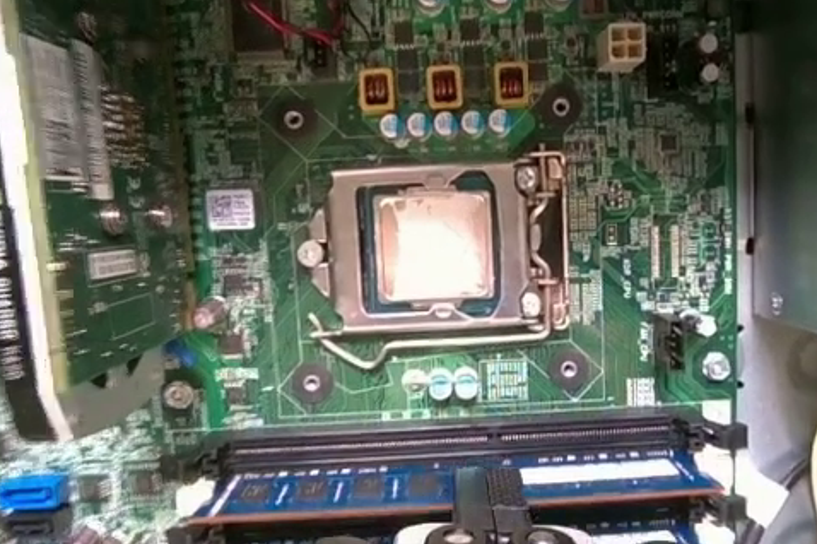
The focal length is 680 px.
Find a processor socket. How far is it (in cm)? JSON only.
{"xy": [450, 247], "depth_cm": 18.9}
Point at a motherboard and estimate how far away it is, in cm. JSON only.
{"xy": [373, 153], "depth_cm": 18.8}
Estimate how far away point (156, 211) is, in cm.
16.5
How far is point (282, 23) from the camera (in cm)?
18.5
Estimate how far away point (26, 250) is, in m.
0.121
